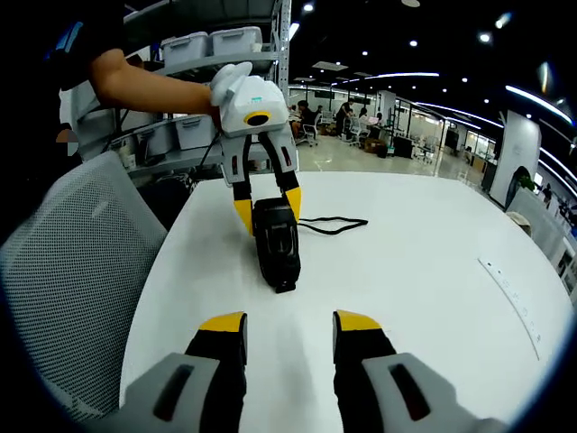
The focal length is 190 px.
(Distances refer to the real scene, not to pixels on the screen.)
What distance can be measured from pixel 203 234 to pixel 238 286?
13.0 centimetres

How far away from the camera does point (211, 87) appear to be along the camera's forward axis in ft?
0.49

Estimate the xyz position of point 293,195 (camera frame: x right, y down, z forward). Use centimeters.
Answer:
(0.2, -3.5, 24.0)

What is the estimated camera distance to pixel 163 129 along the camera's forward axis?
948mm

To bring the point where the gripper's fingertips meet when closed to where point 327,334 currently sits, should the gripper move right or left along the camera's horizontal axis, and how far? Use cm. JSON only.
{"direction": "right", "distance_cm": 3.2}

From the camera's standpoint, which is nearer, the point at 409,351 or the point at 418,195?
the point at 409,351

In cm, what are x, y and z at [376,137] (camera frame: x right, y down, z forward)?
(216.7, -219.2, 420.3)

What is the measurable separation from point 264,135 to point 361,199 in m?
0.28

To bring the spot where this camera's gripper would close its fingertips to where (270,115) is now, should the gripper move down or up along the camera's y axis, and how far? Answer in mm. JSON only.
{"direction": "up", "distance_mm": 173}

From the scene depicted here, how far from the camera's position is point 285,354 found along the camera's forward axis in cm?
14.8

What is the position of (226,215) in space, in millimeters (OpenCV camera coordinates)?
(-124, -15, 348)

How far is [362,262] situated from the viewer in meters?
0.25

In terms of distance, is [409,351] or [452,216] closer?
[409,351]

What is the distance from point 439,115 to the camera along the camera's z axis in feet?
13.25

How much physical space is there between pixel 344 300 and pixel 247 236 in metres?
0.17

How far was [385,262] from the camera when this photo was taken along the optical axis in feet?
0.82

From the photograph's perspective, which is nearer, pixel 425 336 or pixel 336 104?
pixel 425 336

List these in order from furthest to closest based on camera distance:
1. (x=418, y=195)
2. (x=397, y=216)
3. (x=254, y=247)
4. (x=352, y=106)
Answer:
(x=352, y=106), (x=418, y=195), (x=397, y=216), (x=254, y=247)

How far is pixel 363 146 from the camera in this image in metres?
4.31

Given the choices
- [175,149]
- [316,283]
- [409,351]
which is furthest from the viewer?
[175,149]

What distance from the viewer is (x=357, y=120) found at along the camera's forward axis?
428.5cm

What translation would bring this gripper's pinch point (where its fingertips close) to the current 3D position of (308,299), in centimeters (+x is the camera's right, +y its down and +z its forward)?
(1.5, 2.4, 7.7)

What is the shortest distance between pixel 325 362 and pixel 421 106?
691.8 centimetres

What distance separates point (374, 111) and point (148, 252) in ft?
21.63

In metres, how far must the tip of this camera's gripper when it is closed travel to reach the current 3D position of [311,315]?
0.07

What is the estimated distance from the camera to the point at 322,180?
0.50 meters

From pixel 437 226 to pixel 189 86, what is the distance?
538 mm
